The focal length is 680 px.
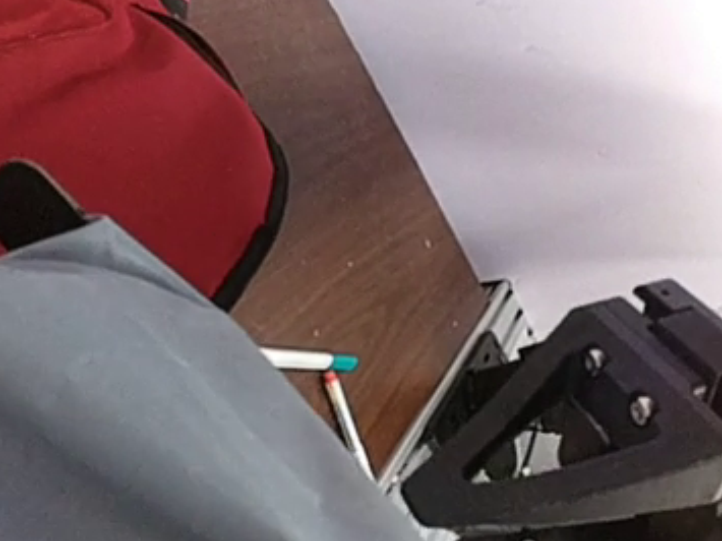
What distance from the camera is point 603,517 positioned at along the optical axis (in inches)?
5.73

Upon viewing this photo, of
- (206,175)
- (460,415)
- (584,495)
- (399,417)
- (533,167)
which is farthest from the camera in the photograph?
(533,167)

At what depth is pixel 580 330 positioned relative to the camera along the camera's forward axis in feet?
0.59

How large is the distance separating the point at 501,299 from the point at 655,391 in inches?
26.02

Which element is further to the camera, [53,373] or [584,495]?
[584,495]

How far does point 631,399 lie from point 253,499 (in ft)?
0.38

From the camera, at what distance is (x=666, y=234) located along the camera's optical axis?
2.387 feet

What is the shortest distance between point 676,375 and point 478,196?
2.103 ft

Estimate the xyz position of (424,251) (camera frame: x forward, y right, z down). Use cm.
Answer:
(70.4, 6.5, -2.0)

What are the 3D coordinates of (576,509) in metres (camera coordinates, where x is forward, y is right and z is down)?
(0.145, 0.049, 0.055)

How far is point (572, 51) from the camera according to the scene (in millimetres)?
687

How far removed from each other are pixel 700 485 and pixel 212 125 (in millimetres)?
265

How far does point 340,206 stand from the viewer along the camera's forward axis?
61.1 cm

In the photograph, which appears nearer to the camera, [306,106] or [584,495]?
[584,495]

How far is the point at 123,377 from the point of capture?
3.73 inches

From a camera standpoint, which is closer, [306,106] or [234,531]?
[234,531]

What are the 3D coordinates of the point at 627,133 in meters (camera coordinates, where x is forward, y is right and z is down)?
(0.698, 0.286, -0.155)

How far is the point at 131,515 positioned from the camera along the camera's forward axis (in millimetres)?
91

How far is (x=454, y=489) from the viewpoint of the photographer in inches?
6.10

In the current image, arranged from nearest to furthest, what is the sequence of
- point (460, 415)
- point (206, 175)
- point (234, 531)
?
point (234, 531) → point (206, 175) → point (460, 415)

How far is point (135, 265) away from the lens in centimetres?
11.8

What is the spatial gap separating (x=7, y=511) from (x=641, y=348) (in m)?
0.15

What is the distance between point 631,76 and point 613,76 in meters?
0.02
